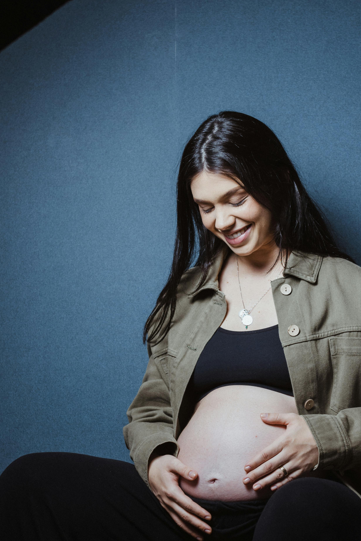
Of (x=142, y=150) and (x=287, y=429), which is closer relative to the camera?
(x=287, y=429)

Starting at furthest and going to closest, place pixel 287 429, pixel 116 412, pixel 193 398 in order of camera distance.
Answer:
pixel 116 412 > pixel 193 398 > pixel 287 429

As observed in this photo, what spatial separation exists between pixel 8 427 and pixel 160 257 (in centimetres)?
68

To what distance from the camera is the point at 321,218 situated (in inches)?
71.1

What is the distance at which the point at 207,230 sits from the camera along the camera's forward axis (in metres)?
1.90

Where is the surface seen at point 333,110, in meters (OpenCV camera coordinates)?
(0.44, -0.46, 2.09)

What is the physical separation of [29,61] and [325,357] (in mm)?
1251

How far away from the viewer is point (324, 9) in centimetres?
211

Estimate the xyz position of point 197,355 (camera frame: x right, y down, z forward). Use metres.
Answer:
(0.04, 0.21, 1.70)

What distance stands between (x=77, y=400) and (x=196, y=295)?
54 cm

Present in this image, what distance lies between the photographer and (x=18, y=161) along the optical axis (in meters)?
2.16

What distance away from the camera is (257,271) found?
70.7 inches

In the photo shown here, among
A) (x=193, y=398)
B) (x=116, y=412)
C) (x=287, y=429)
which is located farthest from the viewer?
(x=116, y=412)

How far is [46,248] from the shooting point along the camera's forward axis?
2128 millimetres

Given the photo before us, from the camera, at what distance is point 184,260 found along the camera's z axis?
188cm

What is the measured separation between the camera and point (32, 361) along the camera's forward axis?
211 cm

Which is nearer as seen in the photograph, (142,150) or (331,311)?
(331,311)

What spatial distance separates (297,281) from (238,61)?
76 cm

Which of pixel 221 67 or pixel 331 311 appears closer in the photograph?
pixel 331 311

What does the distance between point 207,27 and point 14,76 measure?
0.58 meters

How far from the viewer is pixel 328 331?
1612mm

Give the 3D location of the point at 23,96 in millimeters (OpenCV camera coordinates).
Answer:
(-456, -504, 2173)

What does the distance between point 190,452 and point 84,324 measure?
2.20ft
